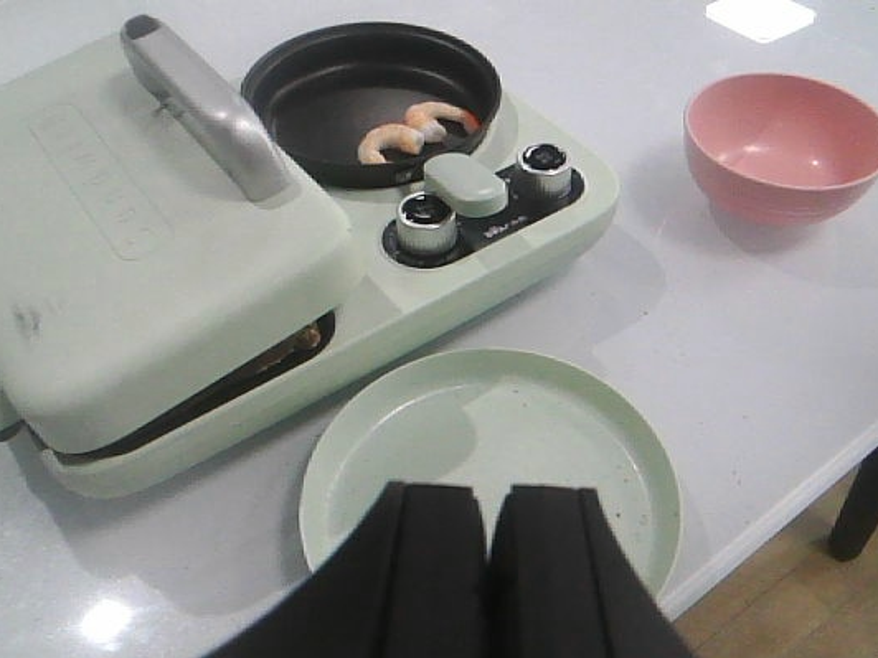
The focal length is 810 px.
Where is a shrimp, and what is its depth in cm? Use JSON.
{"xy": [390, 136], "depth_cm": 51.5}
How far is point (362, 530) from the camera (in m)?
0.100
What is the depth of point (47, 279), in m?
0.366
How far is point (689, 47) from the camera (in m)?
0.712
